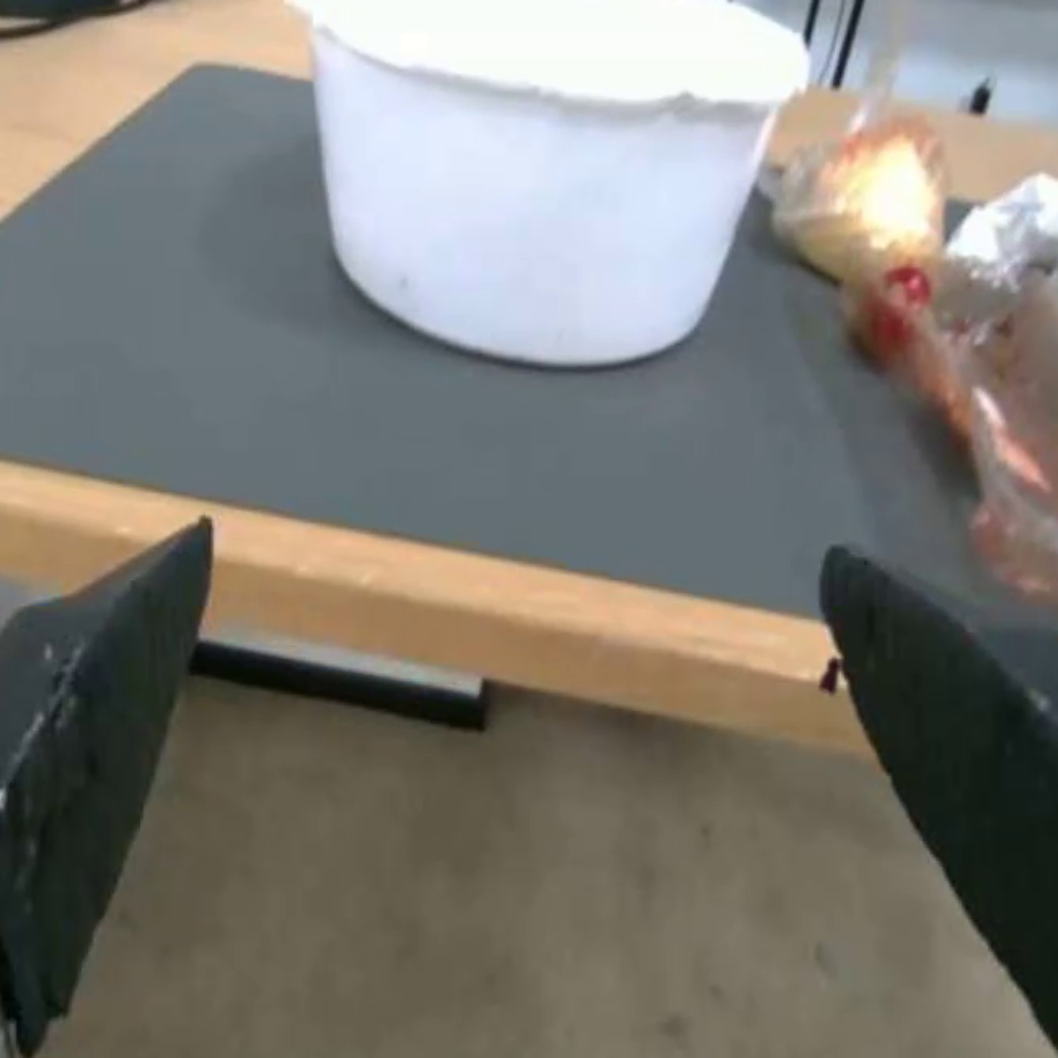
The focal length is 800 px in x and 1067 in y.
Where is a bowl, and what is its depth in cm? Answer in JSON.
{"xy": [551, 176], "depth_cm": 29.7}
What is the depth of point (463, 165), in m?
0.299
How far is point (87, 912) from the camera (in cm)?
9.0
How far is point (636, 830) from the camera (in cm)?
116.2
